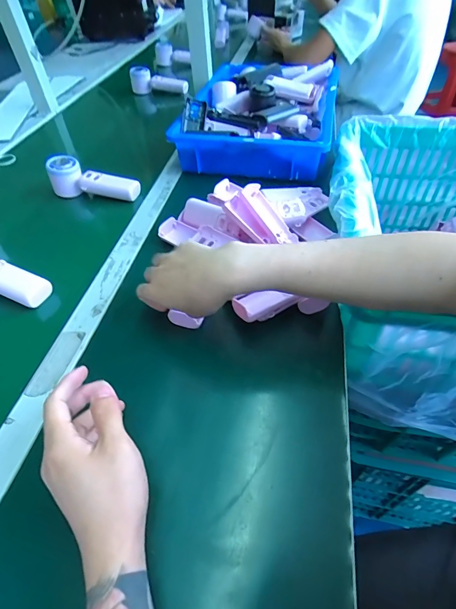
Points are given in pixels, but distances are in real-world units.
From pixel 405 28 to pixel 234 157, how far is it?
77.9cm

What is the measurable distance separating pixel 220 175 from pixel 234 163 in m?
0.04

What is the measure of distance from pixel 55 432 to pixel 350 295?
27.8 cm

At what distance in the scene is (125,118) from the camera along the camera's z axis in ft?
5.53

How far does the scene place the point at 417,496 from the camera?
74.1 cm

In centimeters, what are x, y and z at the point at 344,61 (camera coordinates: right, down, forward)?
(33.6, -70.2, 100.2)

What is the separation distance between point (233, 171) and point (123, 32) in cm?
127.1

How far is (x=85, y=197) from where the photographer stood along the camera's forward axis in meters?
0.65

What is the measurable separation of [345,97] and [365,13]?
0.789 feet

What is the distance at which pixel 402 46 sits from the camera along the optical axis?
3.332 feet

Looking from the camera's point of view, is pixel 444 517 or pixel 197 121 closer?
pixel 197 121

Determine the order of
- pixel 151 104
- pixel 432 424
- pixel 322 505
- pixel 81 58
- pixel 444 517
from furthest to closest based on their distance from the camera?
1. pixel 81 58
2. pixel 151 104
3. pixel 444 517
4. pixel 432 424
5. pixel 322 505

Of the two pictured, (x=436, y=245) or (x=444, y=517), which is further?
(x=444, y=517)

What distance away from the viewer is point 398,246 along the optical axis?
12.60 inches

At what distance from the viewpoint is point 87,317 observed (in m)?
0.44

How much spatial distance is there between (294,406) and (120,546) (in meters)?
0.29

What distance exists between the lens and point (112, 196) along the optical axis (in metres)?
0.62

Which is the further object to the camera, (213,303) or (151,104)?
(151,104)

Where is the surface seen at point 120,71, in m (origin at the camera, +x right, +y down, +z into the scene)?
(-0.424, -0.920, 1.371)

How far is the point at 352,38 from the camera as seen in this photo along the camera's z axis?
0.97m

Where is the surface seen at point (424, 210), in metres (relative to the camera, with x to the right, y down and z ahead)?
(0.418, -0.200, 0.735)

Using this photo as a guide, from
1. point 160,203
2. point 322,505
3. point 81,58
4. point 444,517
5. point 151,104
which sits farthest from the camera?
point 81,58

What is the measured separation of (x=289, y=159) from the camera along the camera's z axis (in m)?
0.61
